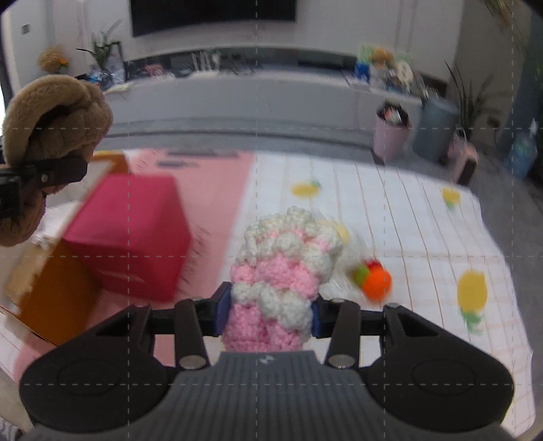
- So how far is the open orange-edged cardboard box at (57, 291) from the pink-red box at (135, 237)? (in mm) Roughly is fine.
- approximately 136 millimeters
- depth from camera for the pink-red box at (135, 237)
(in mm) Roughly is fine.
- approximately 220 millimeters
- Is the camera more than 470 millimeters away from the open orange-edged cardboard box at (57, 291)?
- nope
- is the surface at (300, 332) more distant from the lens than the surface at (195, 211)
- nope
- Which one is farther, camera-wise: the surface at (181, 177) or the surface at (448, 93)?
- the surface at (448, 93)
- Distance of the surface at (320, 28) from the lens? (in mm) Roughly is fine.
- approximately 1247 millimeters
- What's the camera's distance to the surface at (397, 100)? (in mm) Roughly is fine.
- approximately 1288 millimeters
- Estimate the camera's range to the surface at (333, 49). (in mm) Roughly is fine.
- approximately 1352 millimeters
